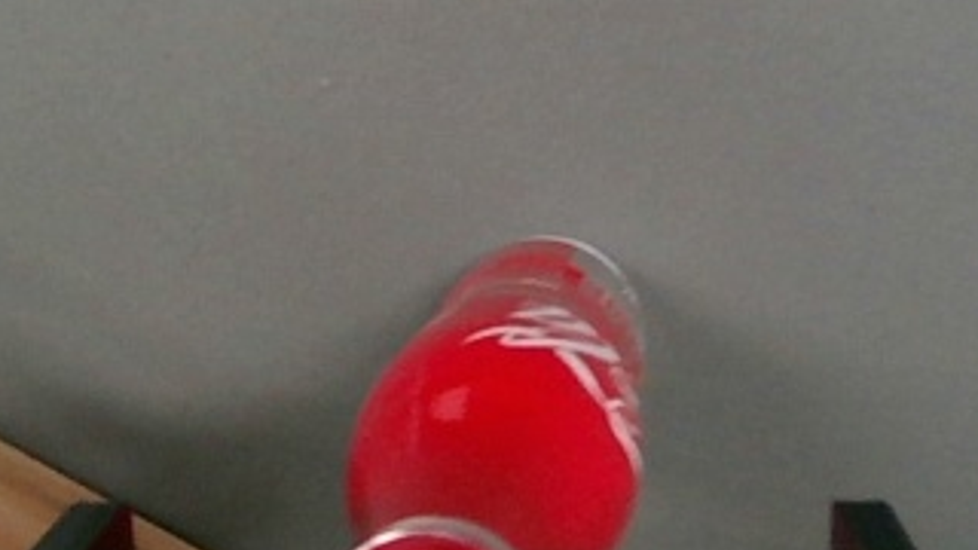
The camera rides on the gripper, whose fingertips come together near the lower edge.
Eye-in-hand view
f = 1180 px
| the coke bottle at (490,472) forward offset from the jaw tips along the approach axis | 1.3 inches |
